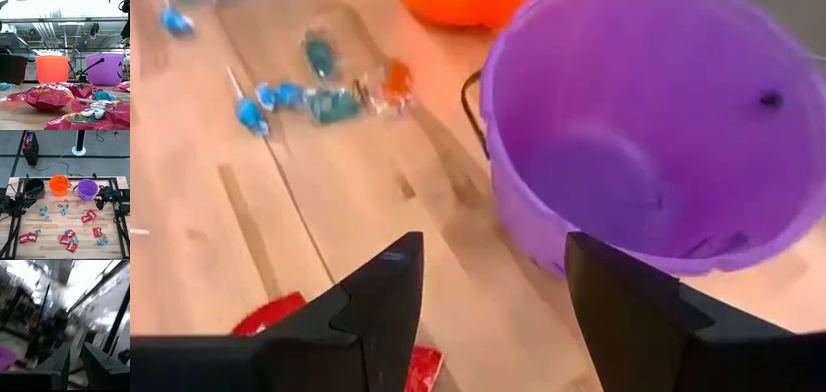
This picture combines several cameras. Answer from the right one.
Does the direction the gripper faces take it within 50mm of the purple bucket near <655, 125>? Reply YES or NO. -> NO
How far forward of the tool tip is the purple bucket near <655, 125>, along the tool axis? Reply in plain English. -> In the pointing direction, the distance still to close between the jaws and the purple bucket near <655, 125> is 206mm.
